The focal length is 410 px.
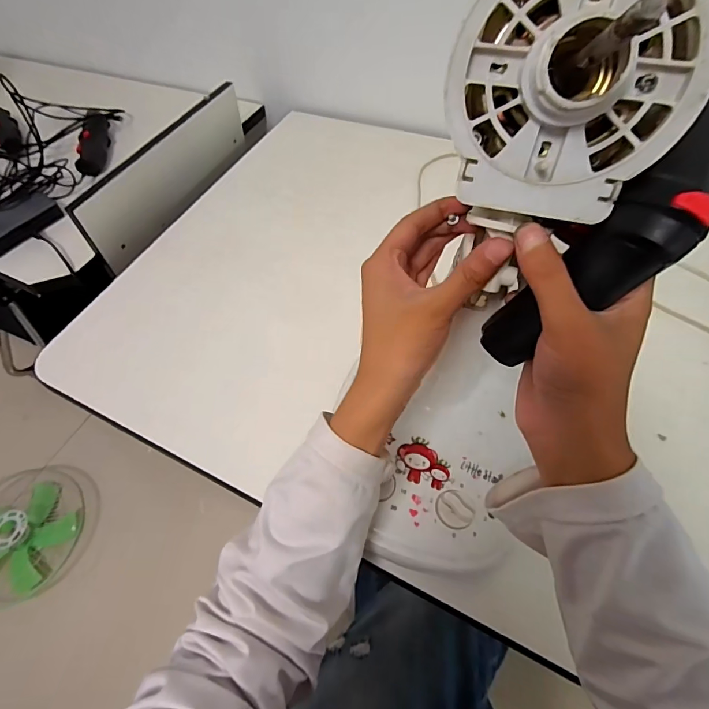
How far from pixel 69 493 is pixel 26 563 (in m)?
0.173

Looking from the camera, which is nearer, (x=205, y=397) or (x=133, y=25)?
(x=205, y=397)

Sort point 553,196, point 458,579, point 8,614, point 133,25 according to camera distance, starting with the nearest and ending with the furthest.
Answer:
point 553,196, point 458,579, point 8,614, point 133,25

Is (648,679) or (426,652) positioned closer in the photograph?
(648,679)

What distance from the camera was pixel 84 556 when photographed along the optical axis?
1.055 metres

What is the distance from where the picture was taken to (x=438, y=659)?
439mm

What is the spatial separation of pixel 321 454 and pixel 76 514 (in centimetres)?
107.9

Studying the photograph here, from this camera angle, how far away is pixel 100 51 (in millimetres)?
1087

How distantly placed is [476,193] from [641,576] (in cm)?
20.1

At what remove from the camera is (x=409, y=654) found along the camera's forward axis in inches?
17.20

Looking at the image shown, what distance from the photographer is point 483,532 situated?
13.67 inches

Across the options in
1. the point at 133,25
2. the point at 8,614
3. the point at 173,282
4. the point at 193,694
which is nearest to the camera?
the point at 193,694

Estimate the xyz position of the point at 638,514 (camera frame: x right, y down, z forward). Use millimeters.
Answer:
(133, 75, 212)

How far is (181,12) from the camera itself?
1159 mm

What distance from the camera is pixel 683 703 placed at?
0.211 m

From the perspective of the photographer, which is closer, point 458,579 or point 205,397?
point 458,579

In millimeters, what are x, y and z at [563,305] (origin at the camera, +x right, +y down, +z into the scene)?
(98, -24, 205)

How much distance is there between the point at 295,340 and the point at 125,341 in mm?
237

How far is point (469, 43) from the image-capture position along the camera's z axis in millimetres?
182

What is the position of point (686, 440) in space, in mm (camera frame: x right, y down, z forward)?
(321, 83, 440)

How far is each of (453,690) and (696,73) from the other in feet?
1.712

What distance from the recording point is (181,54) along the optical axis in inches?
47.34

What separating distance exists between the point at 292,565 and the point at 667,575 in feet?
0.631
